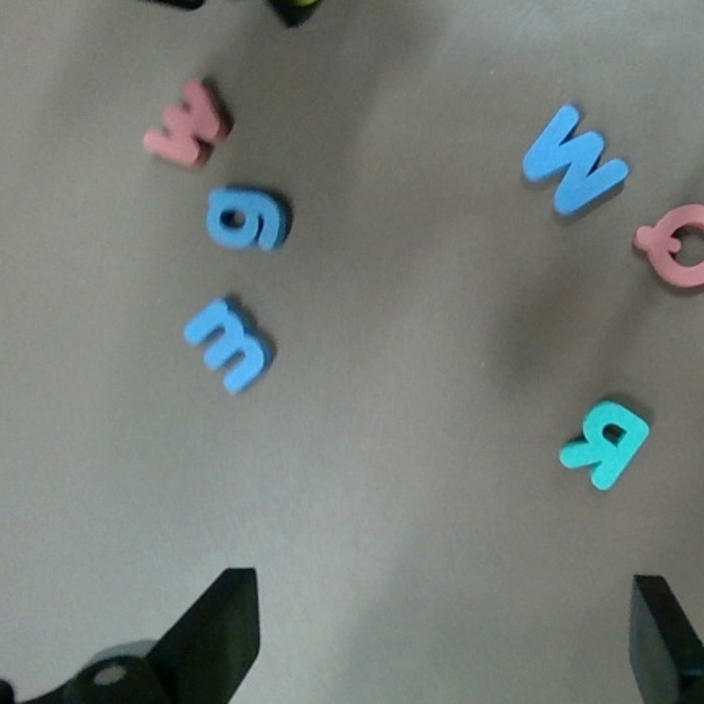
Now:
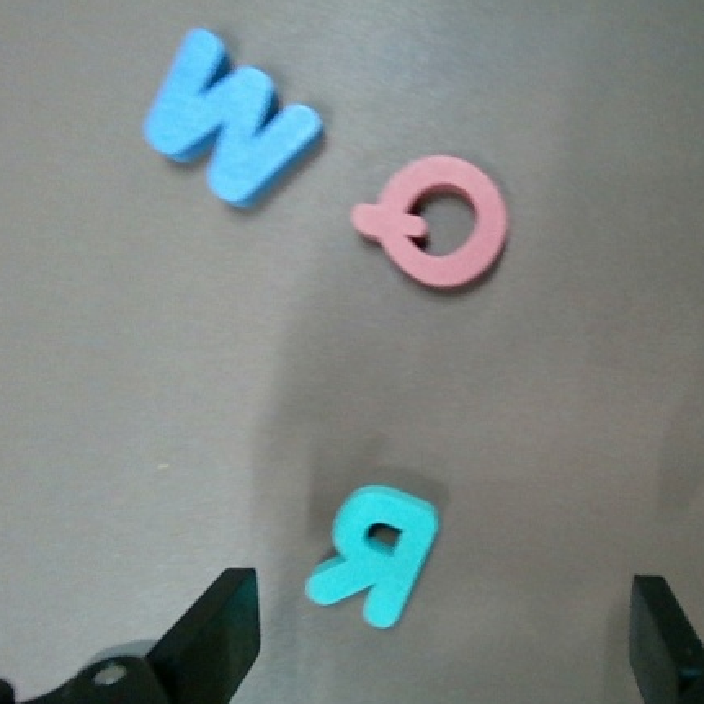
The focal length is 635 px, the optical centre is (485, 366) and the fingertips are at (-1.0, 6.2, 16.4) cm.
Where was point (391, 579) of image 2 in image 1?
[613, 460]
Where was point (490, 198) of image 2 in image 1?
out of view
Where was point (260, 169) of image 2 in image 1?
[586, 195]
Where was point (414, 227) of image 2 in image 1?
[672, 246]
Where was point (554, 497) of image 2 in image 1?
out of view
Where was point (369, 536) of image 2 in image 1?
[604, 431]
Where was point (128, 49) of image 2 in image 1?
[519, 110]
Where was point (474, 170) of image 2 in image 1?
out of view
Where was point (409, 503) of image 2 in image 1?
[632, 417]
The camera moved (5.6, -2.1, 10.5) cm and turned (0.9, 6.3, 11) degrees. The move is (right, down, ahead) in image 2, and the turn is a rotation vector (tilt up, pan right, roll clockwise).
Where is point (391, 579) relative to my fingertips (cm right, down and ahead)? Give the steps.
Same point in image 1: (613, 460)
Lens distortion: small
Corrected for the turn = (613, 460) rotated by (-0.9, -6.3, -11) degrees = (558, 449)
Shift in x = 558 − 391 = 167 px
Pixels from centre = 558 − 485 = 73 px
Depth = (focal length × move right − pixels from centre × move ahead) ÷ shift = (635 × 5.6 − 73 × 10.5) ÷ 167 = (3556 − 766.5) ÷ 167 = 2789.5 ÷ 167 = 16.7 cm
Right of the camera = (x − centre x) × depth ÷ focal length = (391 − 485) × 16.7 ÷ 635 = -2.5 cm
Down from the camera = (y − centre y) × depth ÷ focal length = (579 − 366) × 16.7 ÷ 635 = 5.6 cm
Offset = (right, down, depth) − fingertips = (-2.5, 5.6, 16.7) − (-1.0, 6.2, 16.4) = (-1.5, -0.6, 0.3) cm
Between the fingers? yes
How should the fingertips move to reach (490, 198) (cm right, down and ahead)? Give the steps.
Same point in image 1: out of view, so can't triangulate
Depth ≈ 16.0 cm
Right of the camera = (x − centre x) × depth ÷ focal length = (490 − 485) × 16.0 ÷ 635 = 0.1 cm
Down from the camera = (y − centre y) × depth ÷ focal length = (198 − 366) × 16.0 ÷ 635 = -4.2 cm
Offset = (right, down, depth) − fingertips = (0.1, -4.2, 16.0) − (-1.0, 6.2, 16.4) = (1.1, -10.4, -0.4) cm
Between the fingers? no
